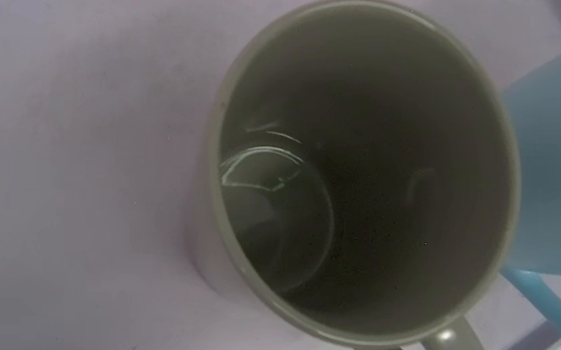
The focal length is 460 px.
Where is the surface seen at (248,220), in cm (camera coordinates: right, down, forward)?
(-1.6, 2.1, 21.3)

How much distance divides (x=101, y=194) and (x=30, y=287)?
0.05 meters

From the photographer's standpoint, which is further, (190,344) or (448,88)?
(190,344)

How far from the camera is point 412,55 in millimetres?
135

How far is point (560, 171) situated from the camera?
0.510 ft

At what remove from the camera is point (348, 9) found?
0.395 ft

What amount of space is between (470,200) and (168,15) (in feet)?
0.52

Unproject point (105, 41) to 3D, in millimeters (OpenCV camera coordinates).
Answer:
(-83, -58, 212)

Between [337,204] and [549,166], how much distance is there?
0.09 m

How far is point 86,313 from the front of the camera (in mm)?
189

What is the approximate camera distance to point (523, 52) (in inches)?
10.78

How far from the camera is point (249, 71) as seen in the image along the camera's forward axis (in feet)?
0.38

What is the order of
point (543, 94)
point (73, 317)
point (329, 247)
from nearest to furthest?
point (543, 94) → point (73, 317) → point (329, 247)

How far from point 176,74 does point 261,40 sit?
0.385 feet

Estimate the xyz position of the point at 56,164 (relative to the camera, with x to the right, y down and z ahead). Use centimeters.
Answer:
(-10.1, -0.4, 19.6)

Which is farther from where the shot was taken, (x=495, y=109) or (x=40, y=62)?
(x=40, y=62)

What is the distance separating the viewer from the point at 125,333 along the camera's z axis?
191 mm

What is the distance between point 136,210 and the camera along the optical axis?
0.663ft

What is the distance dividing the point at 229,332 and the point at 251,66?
0.425 feet

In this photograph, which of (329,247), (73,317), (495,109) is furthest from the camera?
(329,247)

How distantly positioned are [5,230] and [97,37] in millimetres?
92

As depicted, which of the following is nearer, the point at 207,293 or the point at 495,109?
the point at 495,109

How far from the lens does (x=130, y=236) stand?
199 mm
